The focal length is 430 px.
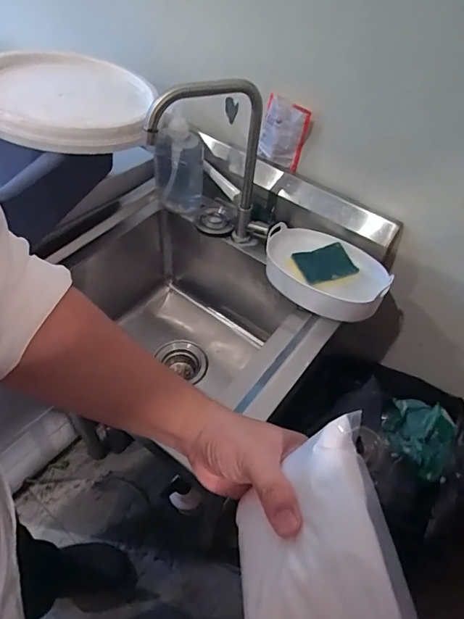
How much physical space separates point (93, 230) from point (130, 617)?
927 mm

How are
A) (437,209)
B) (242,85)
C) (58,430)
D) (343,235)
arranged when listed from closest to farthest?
1. (242,85)
2. (437,209)
3. (343,235)
4. (58,430)

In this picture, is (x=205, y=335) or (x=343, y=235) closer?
(x=343, y=235)

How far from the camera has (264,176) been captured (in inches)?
30.98

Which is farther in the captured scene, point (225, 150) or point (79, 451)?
point (79, 451)

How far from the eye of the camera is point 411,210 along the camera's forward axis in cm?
67.1

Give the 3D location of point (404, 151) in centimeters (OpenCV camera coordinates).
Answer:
(22.7, -20.8, 56.9)

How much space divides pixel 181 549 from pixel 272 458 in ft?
3.215

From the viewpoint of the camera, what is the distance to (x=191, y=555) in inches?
44.85

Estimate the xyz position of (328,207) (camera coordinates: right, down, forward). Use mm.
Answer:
(168, -178, 756)

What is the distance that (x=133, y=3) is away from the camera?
777 millimetres

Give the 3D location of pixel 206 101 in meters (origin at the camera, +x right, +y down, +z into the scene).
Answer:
(-0.046, -0.383, 0.798)

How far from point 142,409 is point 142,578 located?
959 millimetres

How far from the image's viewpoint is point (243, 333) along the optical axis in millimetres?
948

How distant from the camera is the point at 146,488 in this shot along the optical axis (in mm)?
1254

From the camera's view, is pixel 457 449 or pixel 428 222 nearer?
pixel 428 222

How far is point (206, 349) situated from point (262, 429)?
0.589 m

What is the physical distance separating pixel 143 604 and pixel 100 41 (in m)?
1.310

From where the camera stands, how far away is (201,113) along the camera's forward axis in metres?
0.829

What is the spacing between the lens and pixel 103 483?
126.1cm

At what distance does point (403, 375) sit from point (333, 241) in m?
0.360

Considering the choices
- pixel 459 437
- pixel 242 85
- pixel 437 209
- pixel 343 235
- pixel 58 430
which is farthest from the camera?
pixel 58 430

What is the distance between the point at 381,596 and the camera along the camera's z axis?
244 mm
